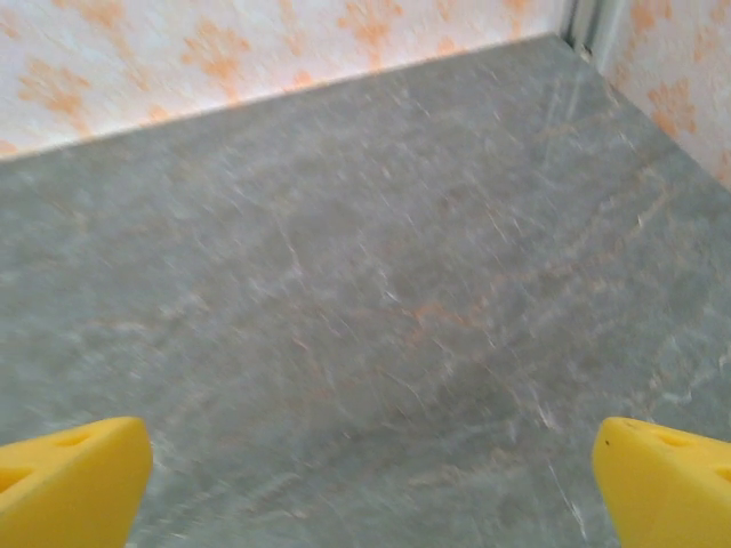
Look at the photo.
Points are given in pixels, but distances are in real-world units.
distance from the spot at pixel (573,41) to the spot at pixel (213,387) is roughly 443 mm
Of the spot at pixel (573,41) and the spot at pixel (440,405), the one with the larger depth is the spot at pixel (573,41).
Between the spot at pixel (215,508) and the spot at pixel (95,306), the one more in the foreground is the spot at pixel (215,508).
Of the pair the spot at pixel (556,75) and the spot at pixel (213,387), the one farther out is the spot at pixel (556,75).
Between the spot at pixel (520,83) and the spot at pixel (95,306), the distance is 360 mm.
The spot at pixel (440,405) and the spot at pixel (215,508) sit about 112 mm from each other.
Seen from the camera, the spot at pixel (520,83) lies at a depth of 371 mm.
